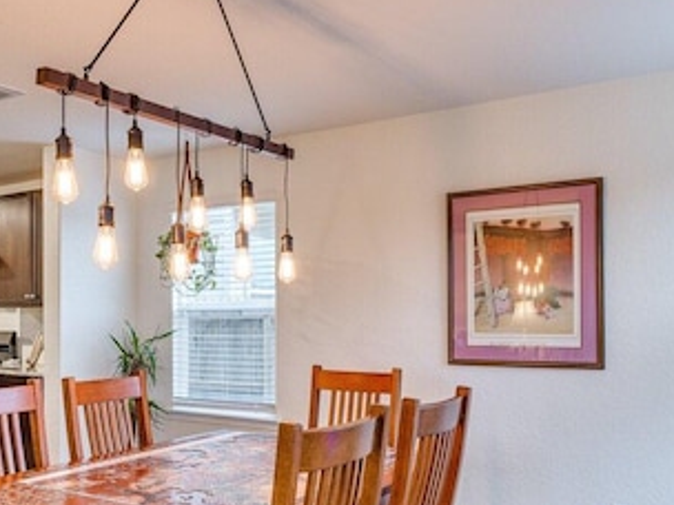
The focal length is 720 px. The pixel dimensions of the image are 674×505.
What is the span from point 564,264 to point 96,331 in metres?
3.01

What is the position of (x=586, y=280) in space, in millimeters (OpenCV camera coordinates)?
(1211, 154, 3729)

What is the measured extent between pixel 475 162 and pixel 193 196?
208 centimetres

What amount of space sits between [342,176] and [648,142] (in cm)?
163

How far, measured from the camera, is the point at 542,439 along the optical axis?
3758 mm

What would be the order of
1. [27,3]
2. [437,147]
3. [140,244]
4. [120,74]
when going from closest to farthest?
1. [27,3]
2. [120,74]
3. [437,147]
4. [140,244]

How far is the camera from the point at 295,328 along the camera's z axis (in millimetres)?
4488

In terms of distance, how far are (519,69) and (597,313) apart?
1.23 metres

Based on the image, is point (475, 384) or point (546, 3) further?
point (475, 384)

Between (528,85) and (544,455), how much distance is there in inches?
73.1

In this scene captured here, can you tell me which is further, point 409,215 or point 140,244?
point 140,244

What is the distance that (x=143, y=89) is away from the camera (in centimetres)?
365

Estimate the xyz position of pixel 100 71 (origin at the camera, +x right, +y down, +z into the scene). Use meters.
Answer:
(-1.13, -0.85, 3.42)

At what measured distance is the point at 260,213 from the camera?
4.71 metres

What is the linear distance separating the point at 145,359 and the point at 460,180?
2.45m

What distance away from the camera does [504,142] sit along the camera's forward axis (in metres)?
4.01

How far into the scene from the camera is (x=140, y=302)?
512cm

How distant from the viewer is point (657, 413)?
3529 mm

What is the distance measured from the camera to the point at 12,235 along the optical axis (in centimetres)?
551

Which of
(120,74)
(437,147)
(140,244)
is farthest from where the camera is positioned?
(140,244)

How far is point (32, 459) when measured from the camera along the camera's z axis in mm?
2460

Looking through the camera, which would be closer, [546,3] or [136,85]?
[546,3]

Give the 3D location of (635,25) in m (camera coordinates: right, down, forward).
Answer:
(1.14, -0.87, 3.08)
